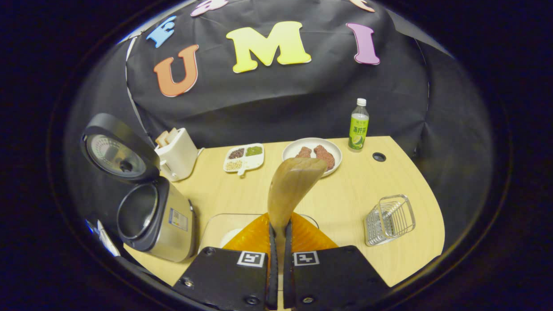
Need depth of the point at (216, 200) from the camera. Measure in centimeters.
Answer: 40 centimeters
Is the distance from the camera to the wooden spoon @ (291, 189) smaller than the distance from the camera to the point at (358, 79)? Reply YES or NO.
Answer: YES
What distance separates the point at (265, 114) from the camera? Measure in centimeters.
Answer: 66 centimeters
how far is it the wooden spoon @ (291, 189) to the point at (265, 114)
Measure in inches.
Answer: 25 inches
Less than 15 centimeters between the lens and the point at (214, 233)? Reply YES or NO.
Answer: NO
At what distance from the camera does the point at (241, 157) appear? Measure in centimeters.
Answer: 56 centimeters
